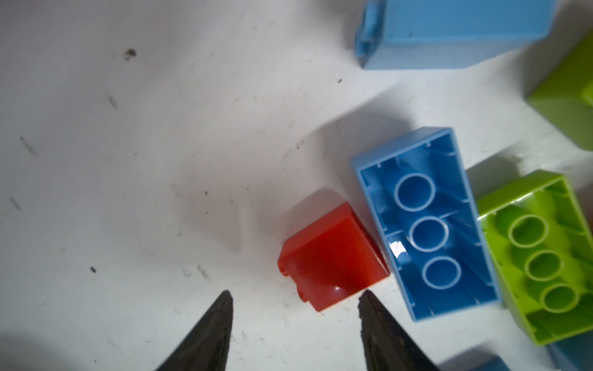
forward gripper travel left to the small red brick at (x=334, y=257): 8 mm
the upturned blue brick at (x=423, y=224) camera distance: 81 mm
L/R of the small red brick at (x=334, y=257) w.r.t. gripper: right
required lateral move for the upturned blue brick at (x=423, y=224): right
the upturned blue brick at (x=423, y=224) above/below tool axis (wrist cam): up by 37 mm
